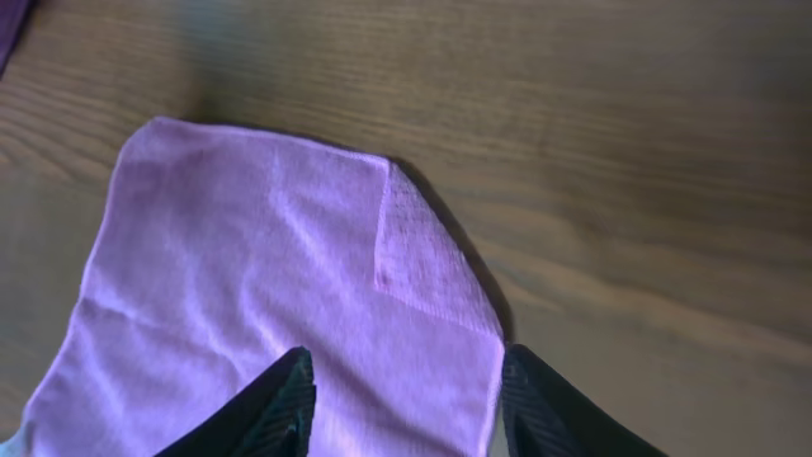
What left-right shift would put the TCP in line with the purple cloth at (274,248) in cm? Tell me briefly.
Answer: From here, 8.4 cm to the left.
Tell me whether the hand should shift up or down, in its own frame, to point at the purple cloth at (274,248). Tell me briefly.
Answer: Move down.
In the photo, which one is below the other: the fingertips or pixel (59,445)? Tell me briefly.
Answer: In the photo, pixel (59,445) is below the fingertips.
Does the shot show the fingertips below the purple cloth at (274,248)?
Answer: Yes.
